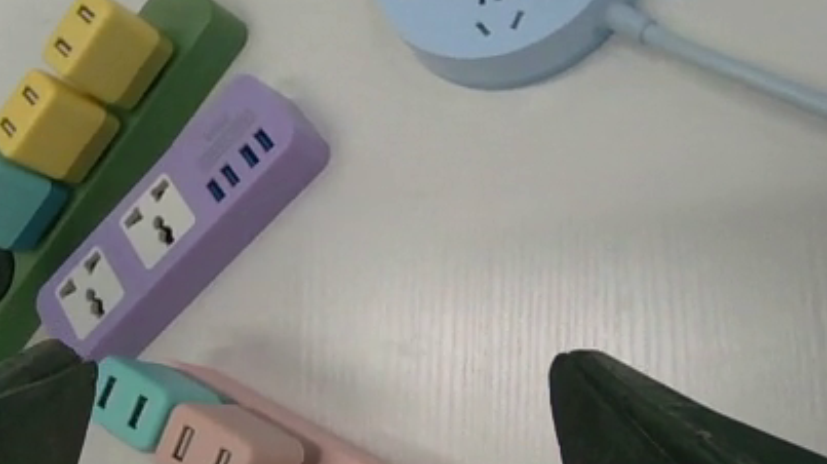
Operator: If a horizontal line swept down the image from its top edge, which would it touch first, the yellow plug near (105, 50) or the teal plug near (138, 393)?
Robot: the yellow plug
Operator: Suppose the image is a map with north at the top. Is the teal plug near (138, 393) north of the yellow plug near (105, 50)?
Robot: no
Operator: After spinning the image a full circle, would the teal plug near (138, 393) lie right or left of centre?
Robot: left
